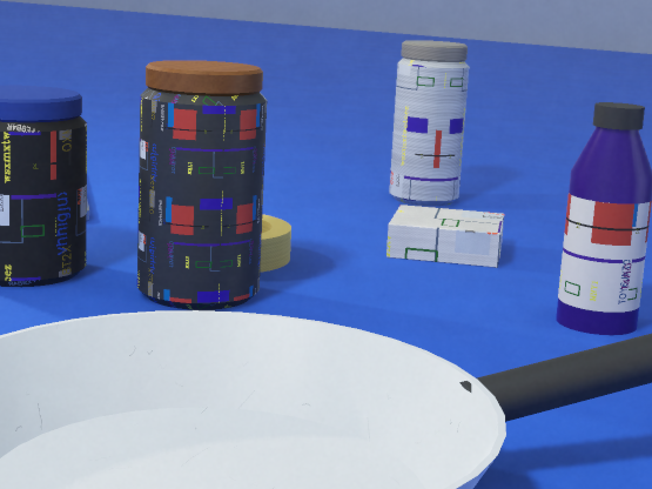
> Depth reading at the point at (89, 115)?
159 centimeters.
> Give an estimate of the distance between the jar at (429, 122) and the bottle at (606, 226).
38 centimeters.
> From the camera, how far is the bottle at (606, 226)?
74 centimeters.
